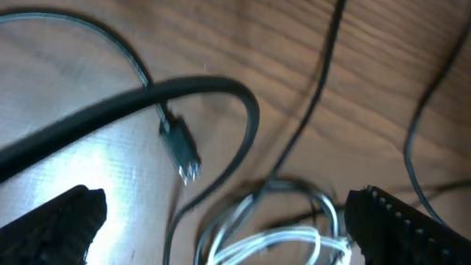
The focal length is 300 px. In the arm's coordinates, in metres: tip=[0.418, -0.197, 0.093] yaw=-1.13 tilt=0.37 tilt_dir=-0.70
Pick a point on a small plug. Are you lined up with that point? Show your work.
Small plug: at (174, 132)
Spot straight below the gripper: (172, 106)
Offset right in the image ~ 0.000 m
Offset up in the image ~ -0.017 m
Image right, in the arm's axes = (cos(yaw), sin(yaw)) = (cos(-1.13), sin(-1.13)) = (0.427, -0.904)
Image up, in the arm's axes = (-sin(yaw), cos(yaw)) = (0.904, 0.427)
Move = offset right * image right + offset up * image up = 0.000 * (0.427, -0.904) + (-0.017) * (0.904, 0.427) = (-0.015, -0.007) m
Goal = tip + move = (0.418, -0.197) + (-0.015, -0.007) = (0.403, -0.204) m
Length of the move = sqrt((-0.015)**2 + (-0.007)**2) = 0.017 m
Lined up (within 0.02 m)? 0.017 < 0.02, so yes
